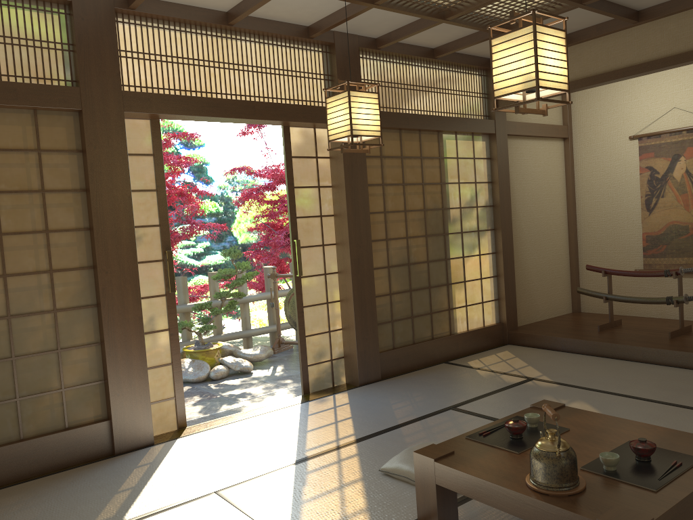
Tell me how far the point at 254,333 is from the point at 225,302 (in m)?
0.57

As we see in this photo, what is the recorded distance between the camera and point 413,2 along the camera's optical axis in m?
4.33

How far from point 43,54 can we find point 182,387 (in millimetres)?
2398

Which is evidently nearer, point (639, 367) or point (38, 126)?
point (38, 126)

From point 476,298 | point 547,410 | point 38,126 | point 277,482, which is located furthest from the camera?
point 476,298

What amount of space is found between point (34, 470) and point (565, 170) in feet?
20.3

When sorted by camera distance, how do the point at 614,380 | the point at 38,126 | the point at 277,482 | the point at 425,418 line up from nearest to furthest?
the point at 277,482 → the point at 38,126 → the point at 425,418 → the point at 614,380

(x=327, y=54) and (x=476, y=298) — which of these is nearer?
(x=327, y=54)

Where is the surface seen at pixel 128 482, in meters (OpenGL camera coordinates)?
(-1.25, -1.27, -3.44)

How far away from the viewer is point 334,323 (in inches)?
206

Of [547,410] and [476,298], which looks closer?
[547,410]

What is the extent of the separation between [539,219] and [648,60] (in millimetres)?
2201

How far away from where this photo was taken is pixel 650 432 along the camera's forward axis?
8.99ft

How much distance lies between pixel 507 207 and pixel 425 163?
1194 mm

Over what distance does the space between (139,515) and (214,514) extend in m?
0.39

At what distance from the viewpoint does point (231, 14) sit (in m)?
4.33

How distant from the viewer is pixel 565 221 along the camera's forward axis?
7180 mm

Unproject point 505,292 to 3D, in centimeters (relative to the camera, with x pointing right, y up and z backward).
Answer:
(169, -35, -637)

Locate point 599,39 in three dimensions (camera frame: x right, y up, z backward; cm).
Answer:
(226, 197, -538)

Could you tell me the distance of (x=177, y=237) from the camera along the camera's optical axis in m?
7.37

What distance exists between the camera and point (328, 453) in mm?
3665

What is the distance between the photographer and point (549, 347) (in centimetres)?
602

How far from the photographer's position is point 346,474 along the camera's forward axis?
3.34 meters
